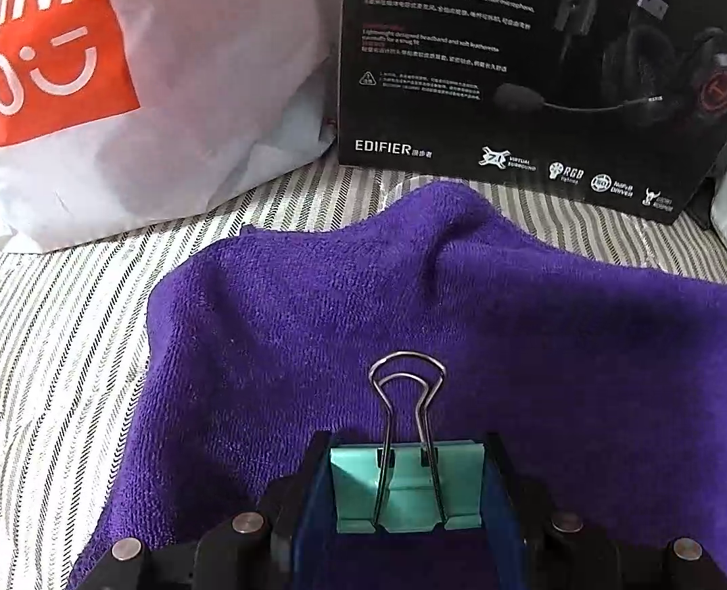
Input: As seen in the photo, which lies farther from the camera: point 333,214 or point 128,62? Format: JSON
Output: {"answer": "point 333,214"}
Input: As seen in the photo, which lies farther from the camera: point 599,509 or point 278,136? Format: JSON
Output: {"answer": "point 278,136"}
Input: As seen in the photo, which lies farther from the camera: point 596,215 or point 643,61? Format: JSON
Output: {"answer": "point 596,215"}
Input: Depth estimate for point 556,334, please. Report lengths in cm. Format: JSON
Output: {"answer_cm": 13.9}
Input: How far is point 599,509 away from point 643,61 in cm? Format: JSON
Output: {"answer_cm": 18.9}
